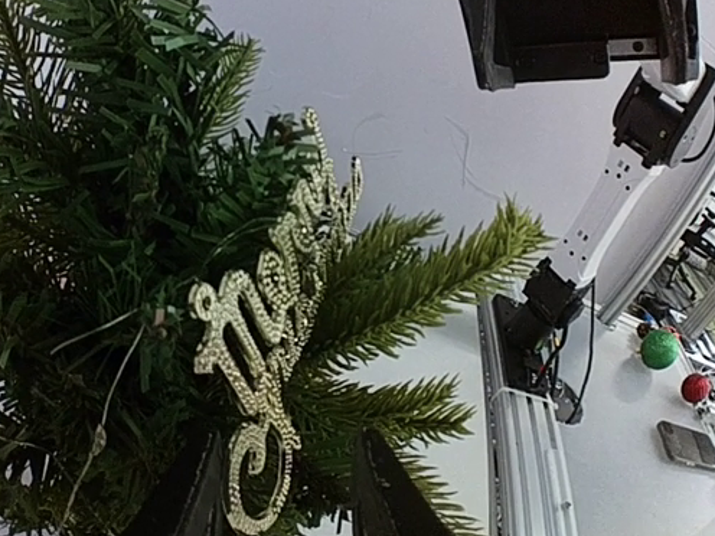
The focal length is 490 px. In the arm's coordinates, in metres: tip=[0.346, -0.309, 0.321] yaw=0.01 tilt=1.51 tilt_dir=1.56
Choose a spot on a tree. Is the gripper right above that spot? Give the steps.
Tree: pixel (78, 152)
Spot straight below the gripper: (268, 483)
Error right in the image ≈ -0.064 m
Error up in the image ≈ 0.048 m
Image right, in the arm's axes = (cos(yaw), sin(yaw)) = (cos(0.01), sin(0.01)) = (1.000, 0.010)
Image up, in the arm's axes = (-sin(yaw), cos(yaw)) = (-0.010, 1.000)
Move = error right × image right + error up × image up = -0.064 × (1.000, 0.010) + 0.048 × (-0.010, 1.000) = (-0.064, 0.047) m
New position = tip + move = (0.346, -0.309) + (-0.064, 0.047) = (0.282, -0.262) m
Distance to move = √((-0.064)² + 0.047²) = 0.079 m
Lined up (within 0.02 m)? 0.079 ≥ 0.02, so no
